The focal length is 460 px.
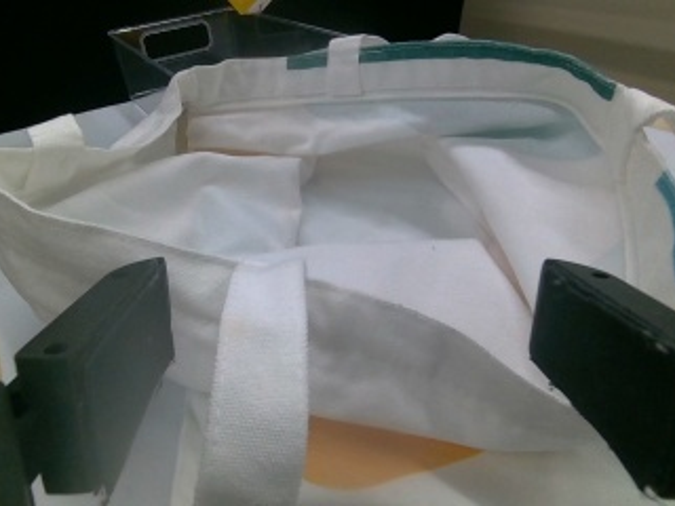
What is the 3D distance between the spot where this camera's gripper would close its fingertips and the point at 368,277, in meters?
0.100

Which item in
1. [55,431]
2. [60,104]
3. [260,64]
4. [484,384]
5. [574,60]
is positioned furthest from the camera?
[60,104]

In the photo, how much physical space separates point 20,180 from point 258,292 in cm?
15.1

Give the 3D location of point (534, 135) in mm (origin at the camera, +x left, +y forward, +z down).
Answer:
(-106, 253, -63)

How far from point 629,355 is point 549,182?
165mm

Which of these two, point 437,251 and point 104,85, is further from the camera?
point 104,85

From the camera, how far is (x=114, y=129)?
46.4 cm

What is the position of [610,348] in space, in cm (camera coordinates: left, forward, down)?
(-4.7, 8.1, 1.6)

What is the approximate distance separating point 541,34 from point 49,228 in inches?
62.40

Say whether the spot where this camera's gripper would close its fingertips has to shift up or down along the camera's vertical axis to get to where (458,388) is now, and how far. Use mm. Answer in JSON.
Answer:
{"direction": "down", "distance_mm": 40}

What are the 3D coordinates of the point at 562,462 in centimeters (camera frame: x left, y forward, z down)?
(-8.5, 17.8, 7.9)

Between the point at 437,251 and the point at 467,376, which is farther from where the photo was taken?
the point at 437,251

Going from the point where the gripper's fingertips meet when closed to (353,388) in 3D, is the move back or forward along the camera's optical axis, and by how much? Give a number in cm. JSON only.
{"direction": "forward", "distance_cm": 5.5}

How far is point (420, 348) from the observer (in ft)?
0.524

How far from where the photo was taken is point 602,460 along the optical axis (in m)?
0.178

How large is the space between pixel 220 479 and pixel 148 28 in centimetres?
54.6

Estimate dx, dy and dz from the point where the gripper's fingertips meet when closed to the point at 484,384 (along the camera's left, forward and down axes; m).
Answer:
(-0.045, 0.038, 0.036)

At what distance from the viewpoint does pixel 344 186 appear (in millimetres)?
337

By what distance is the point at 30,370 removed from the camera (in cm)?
6.0

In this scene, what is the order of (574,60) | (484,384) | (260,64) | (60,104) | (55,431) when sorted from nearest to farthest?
(55,431), (484,384), (574,60), (260,64), (60,104)

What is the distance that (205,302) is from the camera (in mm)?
161

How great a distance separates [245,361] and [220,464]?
0.081 ft

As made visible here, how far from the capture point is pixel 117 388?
0.235 feet

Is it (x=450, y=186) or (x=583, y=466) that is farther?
(x=450, y=186)

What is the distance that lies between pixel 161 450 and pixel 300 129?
0.214 metres

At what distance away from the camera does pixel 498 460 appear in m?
0.178

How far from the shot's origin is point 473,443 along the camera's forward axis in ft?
0.536
